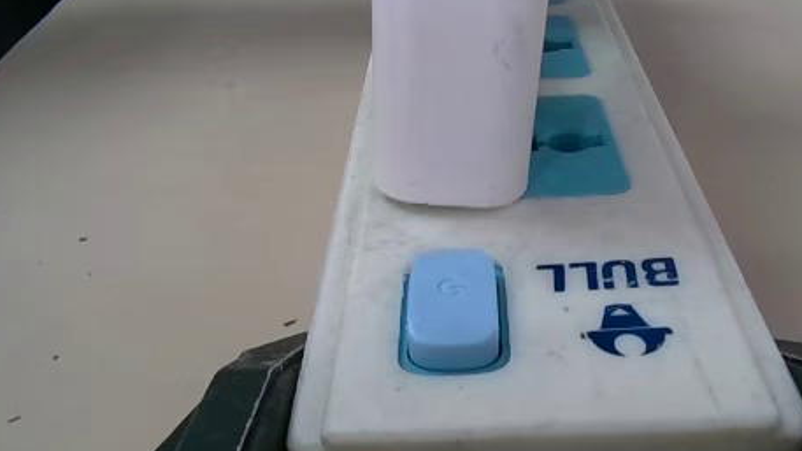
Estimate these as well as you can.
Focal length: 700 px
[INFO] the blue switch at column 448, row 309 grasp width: 1.2 centimeters
